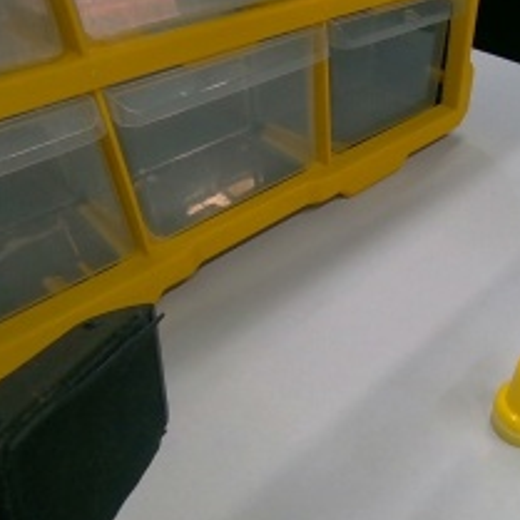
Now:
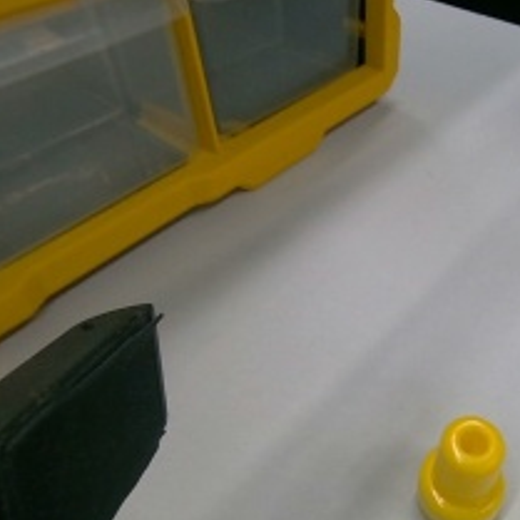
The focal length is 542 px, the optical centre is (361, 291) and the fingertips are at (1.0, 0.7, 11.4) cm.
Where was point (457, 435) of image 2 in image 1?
out of view
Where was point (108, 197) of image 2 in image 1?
[247, 192]
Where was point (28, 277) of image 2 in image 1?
[192, 245]
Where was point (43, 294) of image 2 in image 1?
[199, 260]
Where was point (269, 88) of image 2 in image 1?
[368, 117]
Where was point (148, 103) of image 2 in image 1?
[272, 124]
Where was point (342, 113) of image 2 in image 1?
[422, 141]
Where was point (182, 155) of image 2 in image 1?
[301, 164]
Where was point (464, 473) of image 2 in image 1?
out of view
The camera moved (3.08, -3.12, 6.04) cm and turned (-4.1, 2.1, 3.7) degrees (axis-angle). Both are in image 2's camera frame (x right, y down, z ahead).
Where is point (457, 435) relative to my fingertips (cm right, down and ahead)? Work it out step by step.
Match in image 1: out of view, so can't triangulate
Depth by eye ≈ 14.7 cm
Right of the camera = (x − centre x) × depth / focal length = (457 − 361) × 14.7 / 542 = 2.6 cm
Down from the camera = (y − centre y) × depth / focal length = (435 − 291) × 14.7 / 542 = 3.9 cm
From the fingertips = (right, down, depth) − fingertips = (2.6, 3.9, 14.7) − (1.0, 0.7, 11.4) = (1.6, 3.2, 3.3) cm
Is that point where the fingertips would close? no
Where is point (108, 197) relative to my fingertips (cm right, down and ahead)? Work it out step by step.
Match in image 1: (247, 192)
Lens distortion: small
With the camera's turn undone = (247, 192) rotated by (4.1, -2.1, -3.7) degrees = (217, 159)
Shift in x = 217 − 108 = 109 px
Pixels from centre = 217 − 361 = -144 px
Depth = (focal length × move right − pixels from centre × move ahead) / shift = (542 × 3.08 − (-144) × 6.04) / 109 = (1669.36 − (-869.76)) / 109 = 2539.12 / 109 = 23.3 cm
Right of the camera = (x − centre x) × depth / focal length = (108 − 361) × 23.3 / 542 = -10.9 cm
Down from the camera = (y − centre y) × depth / focal length = (197 − 291) × 23.3 / 542 = -4.0 cm
From the fingertips = (right, down, depth) − fingertips = (-10.9, -4.0, 23.3) − (1.0, 0.7, 11.4) = (-11.9, -4.7, 11.9) cm
Is that point where the fingertips would close? no
